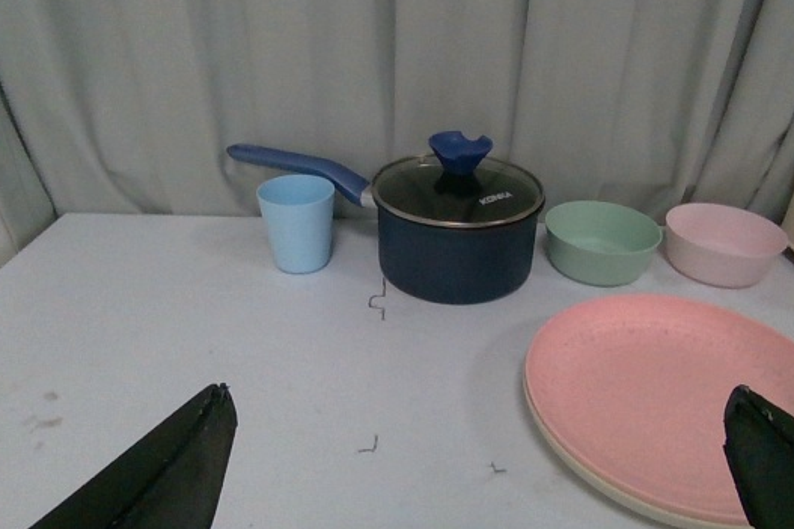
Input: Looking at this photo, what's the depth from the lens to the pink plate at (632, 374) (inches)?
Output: Roughly 18.9 in
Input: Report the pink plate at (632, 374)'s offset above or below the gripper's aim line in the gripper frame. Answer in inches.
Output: 9.7 in down
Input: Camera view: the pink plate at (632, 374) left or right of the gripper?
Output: Right
